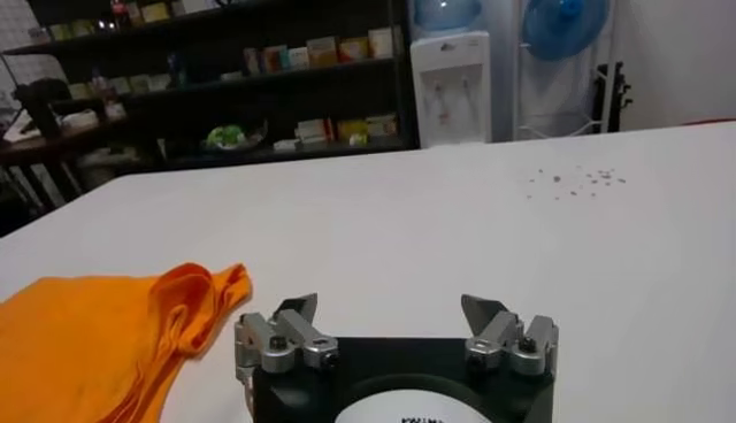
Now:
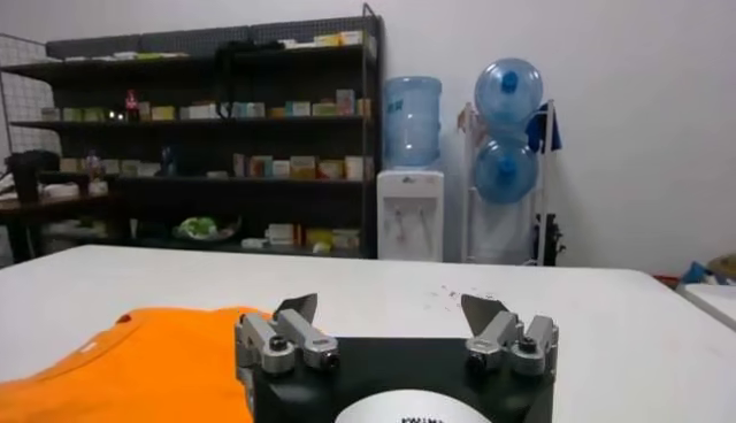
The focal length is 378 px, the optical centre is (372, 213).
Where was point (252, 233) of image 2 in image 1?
[282, 135]
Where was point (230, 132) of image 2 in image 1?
[235, 24]
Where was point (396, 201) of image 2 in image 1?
[434, 75]
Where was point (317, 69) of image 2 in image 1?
out of view
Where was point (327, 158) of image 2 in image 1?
[348, 36]
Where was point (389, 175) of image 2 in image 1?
[424, 44]
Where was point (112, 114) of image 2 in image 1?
[101, 24]
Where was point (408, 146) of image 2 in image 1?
[443, 4]
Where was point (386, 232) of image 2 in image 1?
[427, 112]
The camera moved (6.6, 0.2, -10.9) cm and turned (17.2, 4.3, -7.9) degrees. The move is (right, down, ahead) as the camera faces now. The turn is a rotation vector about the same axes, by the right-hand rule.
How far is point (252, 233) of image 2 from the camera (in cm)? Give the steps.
In image 1: (282, 135)
Lens distortion: small
Without the rotation = (282, 135) rotated by (-17.2, -4.3, 7.9) degrees = (257, 235)
Disparity in x = 257 − 252 = 5 px, too small to triangulate
Estimated depth ≈ 227.3 cm
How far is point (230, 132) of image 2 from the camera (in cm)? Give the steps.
In image 1: (235, 24)
Lens distortion: small
Without the rotation = (235, 24) rotated by (-17.2, -4.3, 7.9) degrees = (236, 130)
Disparity in x = 236 − 230 = 6 px, too small to triangulate
Estimated depth ≈ 221.8 cm
